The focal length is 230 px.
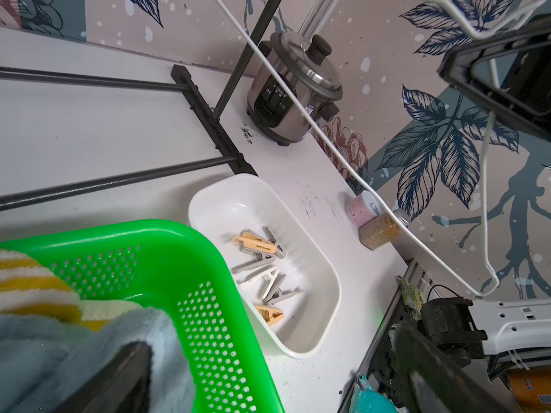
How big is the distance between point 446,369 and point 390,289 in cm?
54.9

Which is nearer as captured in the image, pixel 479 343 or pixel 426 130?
pixel 479 343

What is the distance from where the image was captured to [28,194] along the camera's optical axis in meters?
0.257

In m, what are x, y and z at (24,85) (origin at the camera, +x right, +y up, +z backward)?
(-0.348, 0.157, -0.322)

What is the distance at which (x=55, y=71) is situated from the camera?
362 millimetres

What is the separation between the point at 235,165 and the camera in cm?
45.9

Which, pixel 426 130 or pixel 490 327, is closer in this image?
pixel 490 327

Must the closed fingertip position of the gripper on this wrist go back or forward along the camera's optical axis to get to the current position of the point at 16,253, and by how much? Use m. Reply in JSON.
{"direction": "forward", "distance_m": 0.042}

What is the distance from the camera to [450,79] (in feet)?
0.488

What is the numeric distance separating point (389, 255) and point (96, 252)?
25.17 inches

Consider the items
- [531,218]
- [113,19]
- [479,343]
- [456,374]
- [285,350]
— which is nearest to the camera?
[456,374]

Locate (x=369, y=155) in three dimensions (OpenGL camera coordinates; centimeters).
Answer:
(28.9, 14.9, -70.9)

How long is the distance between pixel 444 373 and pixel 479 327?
1.300 ft

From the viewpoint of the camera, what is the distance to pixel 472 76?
5.71 inches

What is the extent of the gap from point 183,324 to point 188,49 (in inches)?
23.96

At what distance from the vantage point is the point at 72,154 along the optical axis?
0.311 m

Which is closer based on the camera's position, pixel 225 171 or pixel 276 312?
pixel 276 312

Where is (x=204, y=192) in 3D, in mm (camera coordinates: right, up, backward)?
(-97, 18, -319)

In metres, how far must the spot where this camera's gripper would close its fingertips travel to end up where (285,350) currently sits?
0.197

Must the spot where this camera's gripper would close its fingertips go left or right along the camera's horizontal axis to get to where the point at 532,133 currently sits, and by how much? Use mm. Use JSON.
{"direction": "right", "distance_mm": 169}

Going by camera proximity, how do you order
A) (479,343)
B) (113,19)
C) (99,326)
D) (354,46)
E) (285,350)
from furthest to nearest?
(354,46) → (113,19) → (479,343) → (285,350) → (99,326)

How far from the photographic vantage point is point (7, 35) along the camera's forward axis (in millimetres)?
349

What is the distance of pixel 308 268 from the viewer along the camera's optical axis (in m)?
0.406

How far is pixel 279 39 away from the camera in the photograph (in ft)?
1.598

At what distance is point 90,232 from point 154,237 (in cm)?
4.8

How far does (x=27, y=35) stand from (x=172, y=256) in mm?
433

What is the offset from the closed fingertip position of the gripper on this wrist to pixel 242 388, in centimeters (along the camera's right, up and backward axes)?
(-3.0, -10.4, -11.5)
